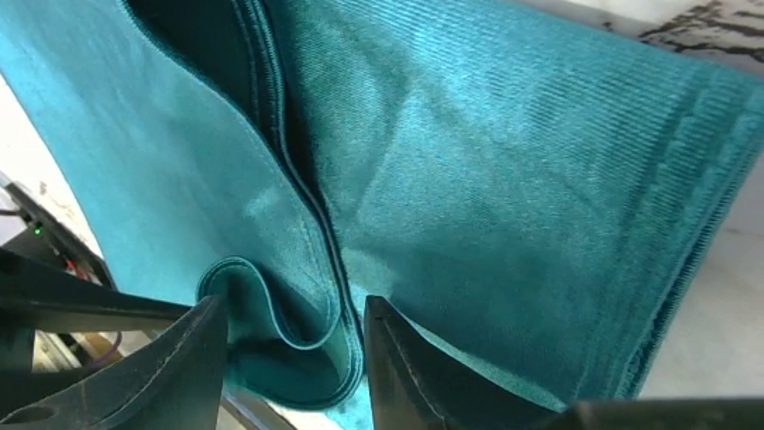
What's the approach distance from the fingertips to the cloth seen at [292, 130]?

The cloth seen at [292, 130] lies ahead of the gripper tips, along the gripper axis, by 2.4 centimetres.

